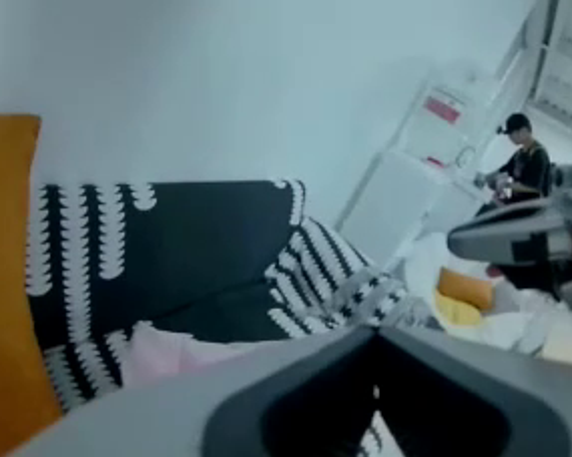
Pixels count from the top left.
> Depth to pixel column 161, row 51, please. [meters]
It's roughly 0.529 meters from the lens.
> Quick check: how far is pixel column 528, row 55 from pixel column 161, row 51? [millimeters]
I get 5047 millimeters.
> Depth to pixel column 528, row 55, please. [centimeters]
The camera is 305.6 centimeters from pixel column 528, row 55.
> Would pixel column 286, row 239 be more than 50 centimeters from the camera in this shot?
Yep
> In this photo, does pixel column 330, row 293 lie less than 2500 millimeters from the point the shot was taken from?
Yep
